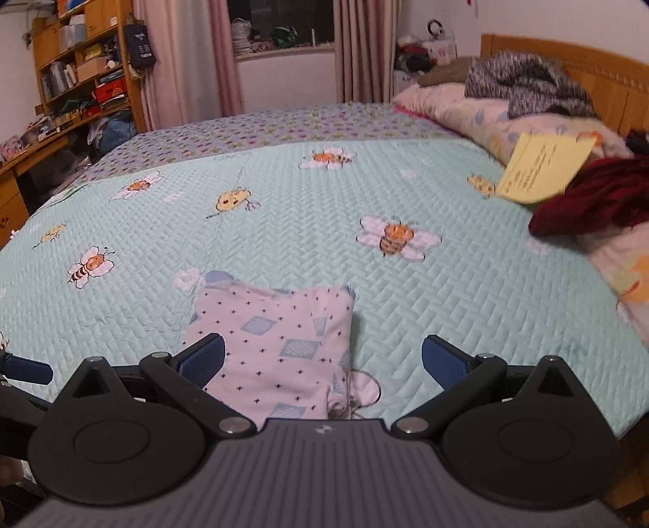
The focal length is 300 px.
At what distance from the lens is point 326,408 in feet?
0.79

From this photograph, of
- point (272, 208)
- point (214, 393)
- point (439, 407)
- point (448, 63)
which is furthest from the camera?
point (448, 63)

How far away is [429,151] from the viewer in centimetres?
84.0

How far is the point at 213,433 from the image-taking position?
0.05m

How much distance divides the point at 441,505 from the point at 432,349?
9.3cm

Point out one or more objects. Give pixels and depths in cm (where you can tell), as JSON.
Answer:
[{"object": "yellow paper", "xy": [544, 166], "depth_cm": 53.5}, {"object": "dark red garment", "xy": [596, 199]}, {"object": "grey knit", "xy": [523, 81], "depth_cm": 69.0}, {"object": "quilt", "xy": [283, 202], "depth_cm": 60.8}]

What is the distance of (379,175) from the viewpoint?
696mm

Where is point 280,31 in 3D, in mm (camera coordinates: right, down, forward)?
(-445, -2281, 2284)

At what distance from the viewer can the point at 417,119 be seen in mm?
1231

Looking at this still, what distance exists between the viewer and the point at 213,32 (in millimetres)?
1755

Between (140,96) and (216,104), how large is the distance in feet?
2.20

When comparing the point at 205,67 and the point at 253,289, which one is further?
the point at 205,67

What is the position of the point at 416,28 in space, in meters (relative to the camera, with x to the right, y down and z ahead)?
(0.760, -1.988, 1.883)

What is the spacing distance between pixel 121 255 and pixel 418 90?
146.3cm

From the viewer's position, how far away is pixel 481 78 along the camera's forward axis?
81.6 centimetres

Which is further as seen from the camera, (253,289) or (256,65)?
(256,65)

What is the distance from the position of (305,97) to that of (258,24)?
1032 millimetres

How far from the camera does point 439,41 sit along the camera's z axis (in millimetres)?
1794
